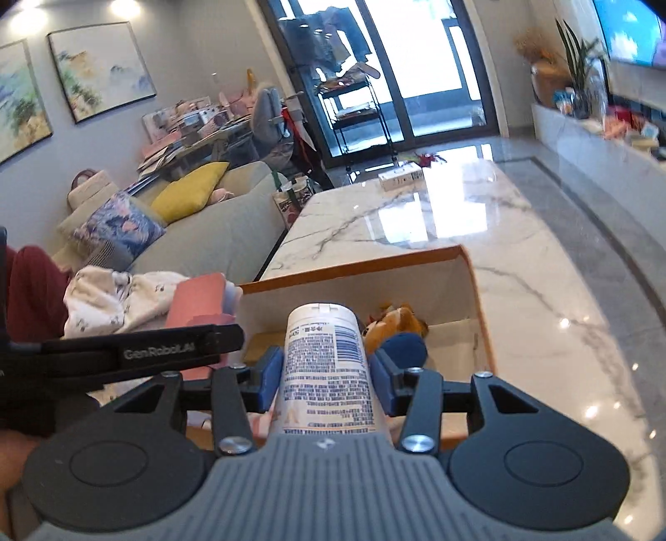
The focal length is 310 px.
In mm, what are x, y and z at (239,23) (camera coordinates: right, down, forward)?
(-798, -2341, 2028)

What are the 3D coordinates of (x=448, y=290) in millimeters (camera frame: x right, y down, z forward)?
(144, 12, 354)

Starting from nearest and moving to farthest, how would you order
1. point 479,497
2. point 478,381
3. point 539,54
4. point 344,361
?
point 479,497, point 478,381, point 344,361, point 539,54

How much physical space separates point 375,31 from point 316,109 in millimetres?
980

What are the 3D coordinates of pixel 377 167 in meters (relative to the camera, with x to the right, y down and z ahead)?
(0.408, -0.916, 2.402)

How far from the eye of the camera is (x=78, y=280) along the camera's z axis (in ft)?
2.43

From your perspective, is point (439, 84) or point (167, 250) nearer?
point (167, 250)

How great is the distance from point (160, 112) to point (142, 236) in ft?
4.18

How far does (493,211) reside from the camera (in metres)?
0.56

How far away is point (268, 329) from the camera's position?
43.0 cm

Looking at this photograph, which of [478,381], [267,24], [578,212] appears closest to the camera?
[478,381]

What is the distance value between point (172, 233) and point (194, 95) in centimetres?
174.1

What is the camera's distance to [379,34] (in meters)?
2.17

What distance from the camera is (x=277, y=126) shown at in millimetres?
1845

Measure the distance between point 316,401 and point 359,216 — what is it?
2.237ft

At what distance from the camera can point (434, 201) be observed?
0.68 metres

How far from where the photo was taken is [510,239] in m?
0.47

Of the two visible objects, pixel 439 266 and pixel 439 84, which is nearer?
pixel 439 266

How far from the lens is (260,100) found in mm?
1741

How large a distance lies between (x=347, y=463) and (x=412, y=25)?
3.19m

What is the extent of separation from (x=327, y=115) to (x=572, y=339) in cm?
279.4

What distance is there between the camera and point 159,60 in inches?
72.02

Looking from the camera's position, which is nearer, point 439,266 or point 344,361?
point 344,361
